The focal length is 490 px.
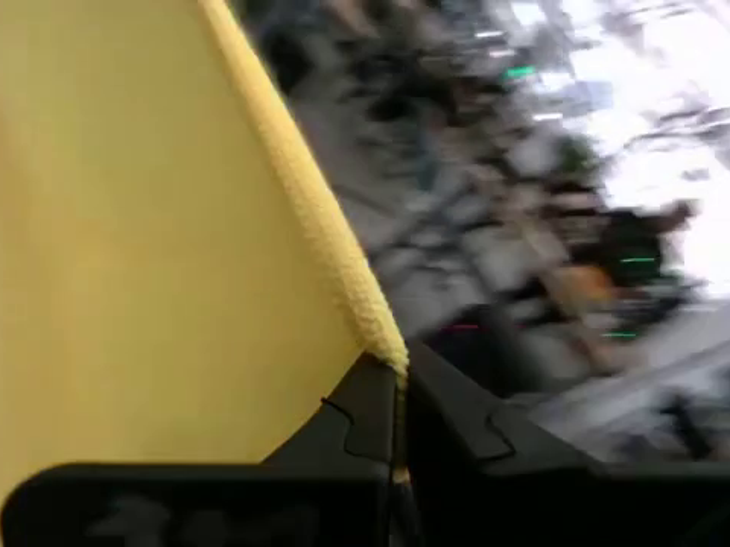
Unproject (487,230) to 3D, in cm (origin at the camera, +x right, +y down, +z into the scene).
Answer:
(69.0, -24.5, 282.8)

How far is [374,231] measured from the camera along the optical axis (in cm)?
315.2

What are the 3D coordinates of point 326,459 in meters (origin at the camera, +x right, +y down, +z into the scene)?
(-0.005, 0.022, 0.058)

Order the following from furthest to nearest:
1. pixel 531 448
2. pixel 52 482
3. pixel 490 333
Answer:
pixel 490 333, pixel 531 448, pixel 52 482

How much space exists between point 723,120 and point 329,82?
2271 mm

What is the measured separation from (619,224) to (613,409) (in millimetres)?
966

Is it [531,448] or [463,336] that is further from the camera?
[463,336]

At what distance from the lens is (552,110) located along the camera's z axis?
9.406ft

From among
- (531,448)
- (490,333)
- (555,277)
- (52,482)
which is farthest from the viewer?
(555,277)

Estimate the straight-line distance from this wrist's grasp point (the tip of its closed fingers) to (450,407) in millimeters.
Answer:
37

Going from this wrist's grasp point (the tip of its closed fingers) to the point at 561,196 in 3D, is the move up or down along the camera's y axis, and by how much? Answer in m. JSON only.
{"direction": "up", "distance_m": 0.438}

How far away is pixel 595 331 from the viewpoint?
2609 millimetres

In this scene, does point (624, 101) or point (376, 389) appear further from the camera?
point (624, 101)

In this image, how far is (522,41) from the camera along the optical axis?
116.51 inches

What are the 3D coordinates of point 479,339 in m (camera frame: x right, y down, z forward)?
(0.527, 0.306, 2.300)

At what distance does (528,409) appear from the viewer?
234.8 centimetres

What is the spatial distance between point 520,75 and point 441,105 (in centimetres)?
48.4

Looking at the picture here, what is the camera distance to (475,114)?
3.002 m

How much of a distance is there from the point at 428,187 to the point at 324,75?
1093 mm

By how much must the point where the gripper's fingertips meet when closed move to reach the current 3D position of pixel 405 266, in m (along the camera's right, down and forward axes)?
(0.230, -0.059, 2.850)

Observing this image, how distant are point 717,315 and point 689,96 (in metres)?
1.162

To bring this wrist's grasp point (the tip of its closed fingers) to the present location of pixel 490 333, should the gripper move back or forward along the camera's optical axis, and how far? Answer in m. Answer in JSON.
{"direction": "forward", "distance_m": 2.174}

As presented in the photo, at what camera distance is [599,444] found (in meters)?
2.587

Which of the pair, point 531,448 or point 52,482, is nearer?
point 52,482

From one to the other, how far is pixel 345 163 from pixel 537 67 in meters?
1.285

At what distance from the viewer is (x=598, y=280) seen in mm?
2632

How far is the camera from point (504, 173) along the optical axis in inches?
112.33
